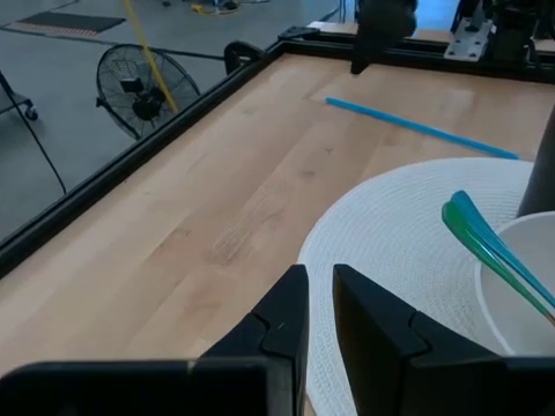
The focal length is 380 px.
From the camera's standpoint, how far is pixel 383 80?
57.7 cm

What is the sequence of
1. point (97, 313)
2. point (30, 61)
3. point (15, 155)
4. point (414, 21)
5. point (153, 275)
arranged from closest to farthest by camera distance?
point (97, 313), point (153, 275), point (414, 21), point (15, 155), point (30, 61)

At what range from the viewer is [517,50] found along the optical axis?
0.538 meters

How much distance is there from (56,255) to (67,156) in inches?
80.28

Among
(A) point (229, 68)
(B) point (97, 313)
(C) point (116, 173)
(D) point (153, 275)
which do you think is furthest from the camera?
(A) point (229, 68)

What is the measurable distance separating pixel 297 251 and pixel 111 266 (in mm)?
172

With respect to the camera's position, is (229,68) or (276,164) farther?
(229,68)

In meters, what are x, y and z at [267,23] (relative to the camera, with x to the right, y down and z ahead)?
(-0.093, -1.740, 3.544)

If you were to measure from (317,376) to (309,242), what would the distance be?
123mm

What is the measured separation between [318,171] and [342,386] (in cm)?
23.9

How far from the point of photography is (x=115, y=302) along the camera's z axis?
31.5cm

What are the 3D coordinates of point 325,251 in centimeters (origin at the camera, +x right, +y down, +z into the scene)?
(4.3, 3.9, 33.3)

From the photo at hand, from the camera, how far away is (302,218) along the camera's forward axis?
0.369 m

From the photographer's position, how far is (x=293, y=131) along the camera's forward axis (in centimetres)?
49.2

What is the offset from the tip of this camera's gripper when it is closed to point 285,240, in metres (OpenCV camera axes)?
(-0.004, 0.010, 0.240)

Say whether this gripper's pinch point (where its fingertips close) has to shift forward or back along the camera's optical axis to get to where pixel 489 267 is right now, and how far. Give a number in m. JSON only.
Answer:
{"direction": "forward", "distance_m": 0.116}

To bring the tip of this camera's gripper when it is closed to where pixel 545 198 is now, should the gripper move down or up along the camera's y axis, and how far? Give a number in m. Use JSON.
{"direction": "up", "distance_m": 0.028}

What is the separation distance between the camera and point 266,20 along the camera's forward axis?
3.635 metres

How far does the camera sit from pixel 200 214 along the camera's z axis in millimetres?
388

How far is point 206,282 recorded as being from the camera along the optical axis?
322 mm

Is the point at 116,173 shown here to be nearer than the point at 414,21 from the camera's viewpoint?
No

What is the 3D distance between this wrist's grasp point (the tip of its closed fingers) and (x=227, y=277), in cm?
22.6

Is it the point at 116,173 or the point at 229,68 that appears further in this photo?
the point at 229,68

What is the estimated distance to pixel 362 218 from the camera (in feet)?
1.172

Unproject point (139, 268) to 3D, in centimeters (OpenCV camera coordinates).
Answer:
(-12.5, 5.5, 34.0)

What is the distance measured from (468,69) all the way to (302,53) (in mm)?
280

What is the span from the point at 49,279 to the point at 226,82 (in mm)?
381
